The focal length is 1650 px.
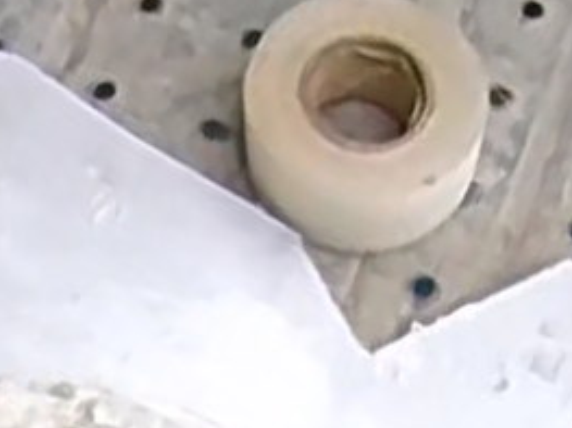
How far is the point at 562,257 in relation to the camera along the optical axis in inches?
28.79

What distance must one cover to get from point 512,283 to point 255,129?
129 millimetres

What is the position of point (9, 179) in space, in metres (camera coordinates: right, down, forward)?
(-0.120, -0.015, 0.721)

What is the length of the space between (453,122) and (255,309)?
11.5 centimetres

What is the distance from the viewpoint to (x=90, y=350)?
681mm

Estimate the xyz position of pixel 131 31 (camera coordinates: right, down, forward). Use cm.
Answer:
(-7.3, -8.6, 78.9)

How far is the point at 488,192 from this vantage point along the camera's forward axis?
2.450 feet

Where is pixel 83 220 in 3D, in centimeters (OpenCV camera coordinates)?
(-8.7, 0.3, 71.2)

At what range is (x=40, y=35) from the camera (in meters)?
0.78

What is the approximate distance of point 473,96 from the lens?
0.71m

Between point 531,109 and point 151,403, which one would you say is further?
point 531,109

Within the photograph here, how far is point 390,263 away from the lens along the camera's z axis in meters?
0.73

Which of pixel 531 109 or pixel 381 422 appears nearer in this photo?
pixel 381 422

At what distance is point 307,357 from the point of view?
26.93 inches

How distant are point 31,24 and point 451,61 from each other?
206 millimetres

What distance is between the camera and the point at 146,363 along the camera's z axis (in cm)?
67.9

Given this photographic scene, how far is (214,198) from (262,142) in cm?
3.7

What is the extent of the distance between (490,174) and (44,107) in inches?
7.98

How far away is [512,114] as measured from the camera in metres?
0.77

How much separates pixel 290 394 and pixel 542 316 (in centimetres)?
11.5
